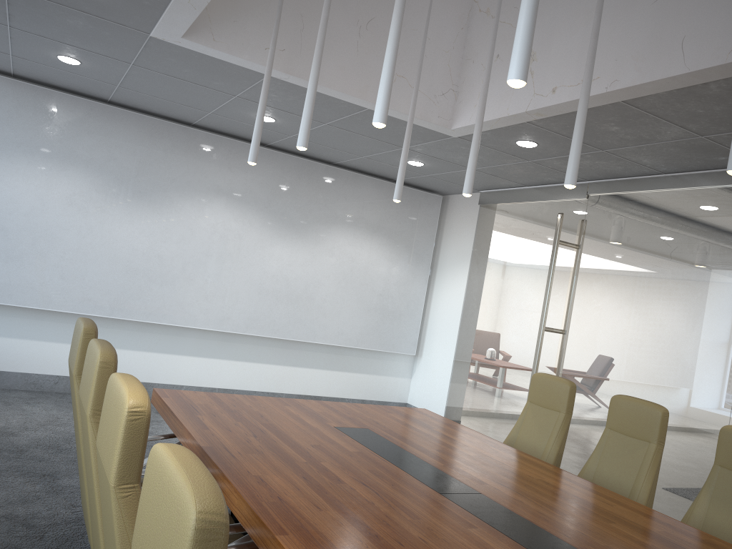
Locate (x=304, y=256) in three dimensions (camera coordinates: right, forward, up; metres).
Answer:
(-0.84, 8.71, 0.24)

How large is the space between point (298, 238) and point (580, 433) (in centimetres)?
431

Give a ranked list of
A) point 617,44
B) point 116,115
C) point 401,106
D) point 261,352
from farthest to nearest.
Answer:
point 261,352 → point 116,115 → point 401,106 → point 617,44

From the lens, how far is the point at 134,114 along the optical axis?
757cm

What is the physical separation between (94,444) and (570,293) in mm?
5958

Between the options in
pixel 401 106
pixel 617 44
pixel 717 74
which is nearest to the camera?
pixel 717 74

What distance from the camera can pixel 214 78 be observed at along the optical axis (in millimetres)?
5833

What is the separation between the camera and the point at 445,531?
8.53 feet

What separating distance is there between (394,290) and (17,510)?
6.07 meters

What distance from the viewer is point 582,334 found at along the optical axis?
7082mm

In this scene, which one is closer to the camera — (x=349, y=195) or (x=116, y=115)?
(x=116, y=115)

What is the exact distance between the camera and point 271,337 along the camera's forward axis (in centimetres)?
855

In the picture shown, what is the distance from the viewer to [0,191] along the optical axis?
6.96 metres

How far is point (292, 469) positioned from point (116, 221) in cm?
540

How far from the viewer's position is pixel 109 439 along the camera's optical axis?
1.93m

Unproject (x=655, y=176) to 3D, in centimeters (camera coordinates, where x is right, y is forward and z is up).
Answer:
(300, 655, 102)

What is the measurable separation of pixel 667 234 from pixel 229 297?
520 cm

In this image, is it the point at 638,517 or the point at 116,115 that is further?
the point at 116,115

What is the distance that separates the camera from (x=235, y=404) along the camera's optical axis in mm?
4341

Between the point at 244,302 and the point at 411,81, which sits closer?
the point at 411,81

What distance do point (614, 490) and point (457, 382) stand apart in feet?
15.2

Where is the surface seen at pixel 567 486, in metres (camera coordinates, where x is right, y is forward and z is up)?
(1.17, 3.68, -1.23)

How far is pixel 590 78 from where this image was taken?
3.77 m
